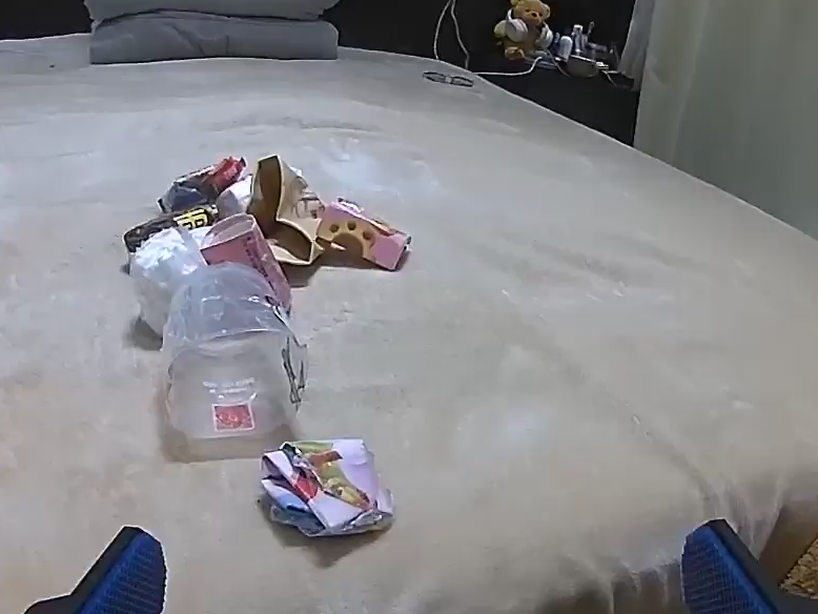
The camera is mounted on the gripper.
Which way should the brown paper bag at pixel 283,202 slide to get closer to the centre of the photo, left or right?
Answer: right
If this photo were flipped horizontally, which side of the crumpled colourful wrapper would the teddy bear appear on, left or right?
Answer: left
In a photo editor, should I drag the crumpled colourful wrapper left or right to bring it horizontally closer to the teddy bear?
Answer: right
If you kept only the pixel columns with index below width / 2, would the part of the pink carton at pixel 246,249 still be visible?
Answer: yes
